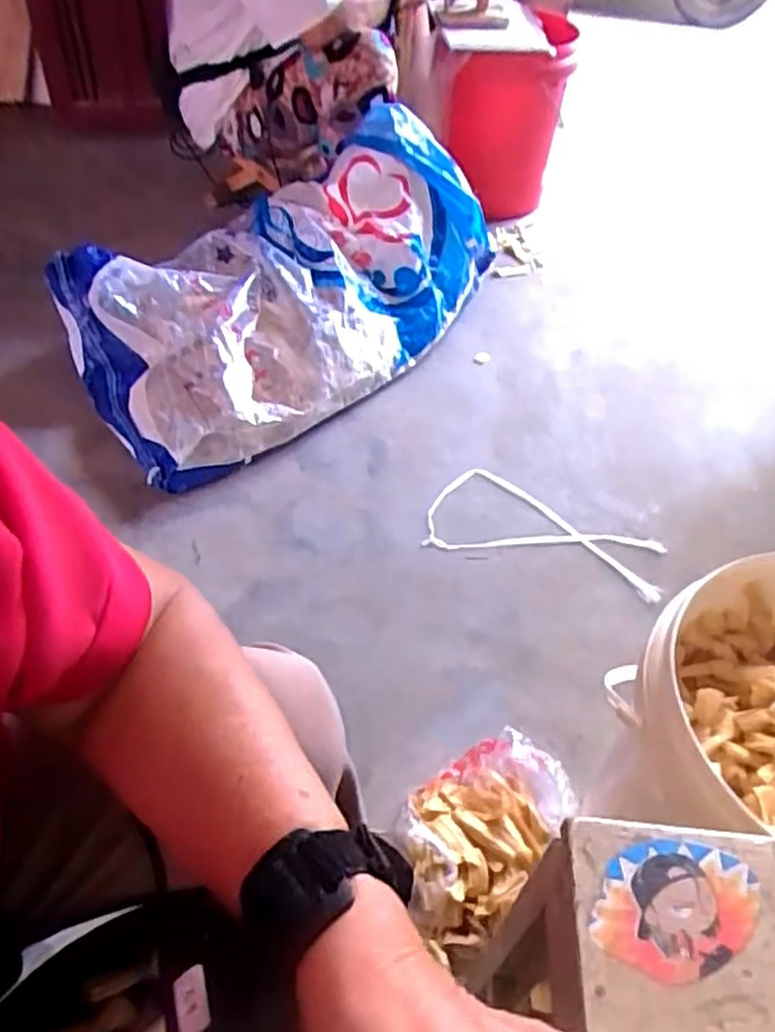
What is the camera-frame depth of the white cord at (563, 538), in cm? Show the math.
Edge pixels: (437, 495), (665, 554)
Actual size across the line of sight ~ 35.8 cm
Apparent size = sqrt((665 - 437)**2 + (554 - 495)**2) = 236 px
Focal length ~ 750 px
Distance from the camera = focal length * actual size / apparent size = 750 * 35.8 / 236 = 113.8 cm
